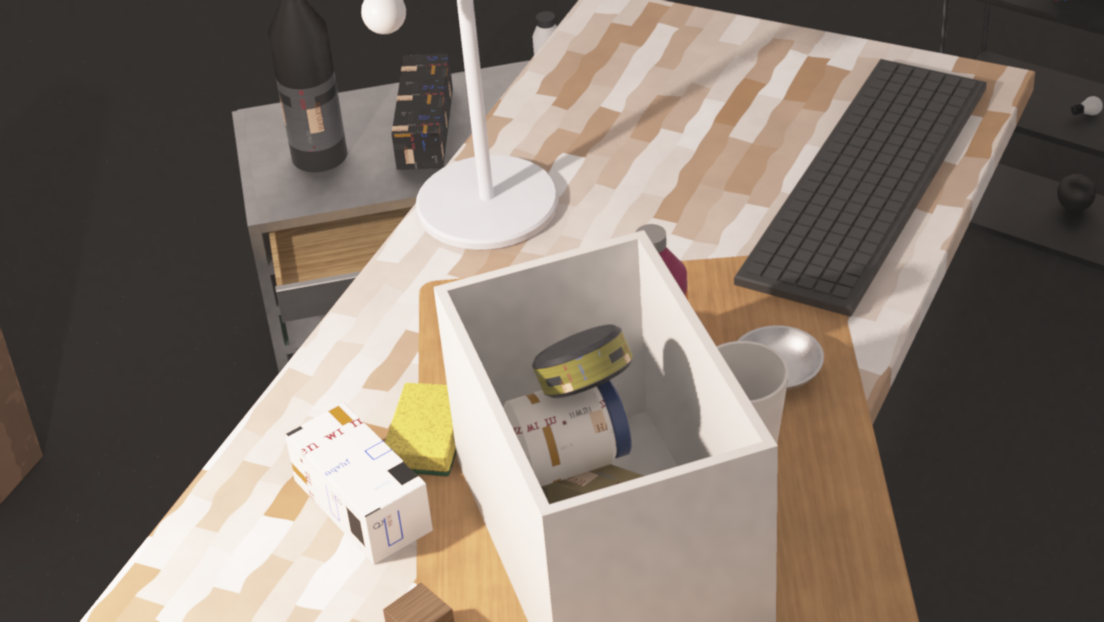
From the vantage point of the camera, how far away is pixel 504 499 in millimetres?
1719

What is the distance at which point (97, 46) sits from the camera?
419.9cm

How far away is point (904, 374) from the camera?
129.36 inches

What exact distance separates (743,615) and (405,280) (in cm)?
59.9

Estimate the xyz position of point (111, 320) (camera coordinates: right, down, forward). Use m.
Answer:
(-0.774, 0.017, 3.523)

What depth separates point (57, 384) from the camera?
11.173ft

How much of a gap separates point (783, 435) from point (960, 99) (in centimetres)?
56.7

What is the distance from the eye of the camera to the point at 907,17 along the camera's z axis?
4076mm

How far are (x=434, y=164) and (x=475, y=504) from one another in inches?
49.74

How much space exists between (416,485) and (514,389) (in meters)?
0.137

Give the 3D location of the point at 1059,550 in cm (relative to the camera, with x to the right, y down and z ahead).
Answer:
(75.4, 35.6, 297.8)

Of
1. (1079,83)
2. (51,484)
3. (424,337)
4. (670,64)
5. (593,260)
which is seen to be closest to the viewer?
(593,260)

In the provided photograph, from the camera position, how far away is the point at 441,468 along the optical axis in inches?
74.99

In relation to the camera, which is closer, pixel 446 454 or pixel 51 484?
pixel 446 454

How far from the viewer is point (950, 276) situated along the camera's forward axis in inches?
136.31

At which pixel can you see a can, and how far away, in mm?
(582, 361), 1716 mm

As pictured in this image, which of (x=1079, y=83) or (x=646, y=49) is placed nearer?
(x=646, y=49)

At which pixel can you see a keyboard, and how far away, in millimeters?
[861, 188], 2177 millimeters

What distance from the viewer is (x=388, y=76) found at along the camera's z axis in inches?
159.05
